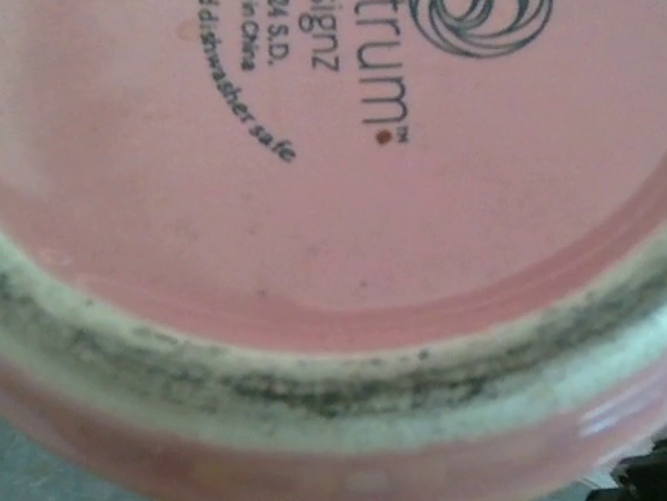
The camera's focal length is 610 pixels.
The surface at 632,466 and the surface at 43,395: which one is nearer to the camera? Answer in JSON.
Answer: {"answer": "surface at 43,395"}
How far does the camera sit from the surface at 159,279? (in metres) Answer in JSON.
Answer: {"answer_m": 0.050}
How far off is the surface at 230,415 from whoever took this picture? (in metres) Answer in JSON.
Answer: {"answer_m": 0.044}
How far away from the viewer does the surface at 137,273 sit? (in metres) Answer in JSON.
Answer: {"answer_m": 0.051}
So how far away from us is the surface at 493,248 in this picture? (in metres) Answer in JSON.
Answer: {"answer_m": 0.048}
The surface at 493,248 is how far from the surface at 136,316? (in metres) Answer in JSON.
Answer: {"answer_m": 0.029}
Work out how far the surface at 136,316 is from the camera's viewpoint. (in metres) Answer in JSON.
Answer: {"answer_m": 0.048}
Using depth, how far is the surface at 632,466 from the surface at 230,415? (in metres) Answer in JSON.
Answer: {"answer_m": 0.225}
